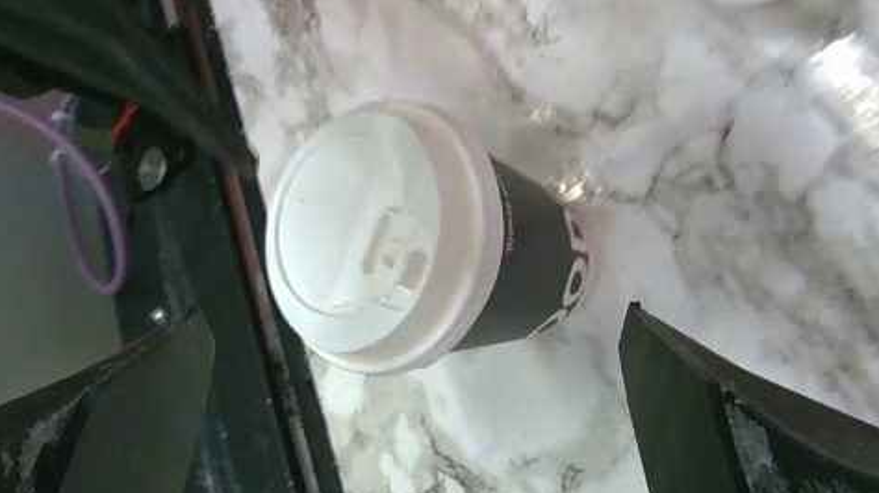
Determine whether the cup near (414, 252) is narrower than 200 millimetres. Yes or no?
yes

depth from camera for the cup near (414, 252)
Tell me briefly.
209 millimetres from the camera.

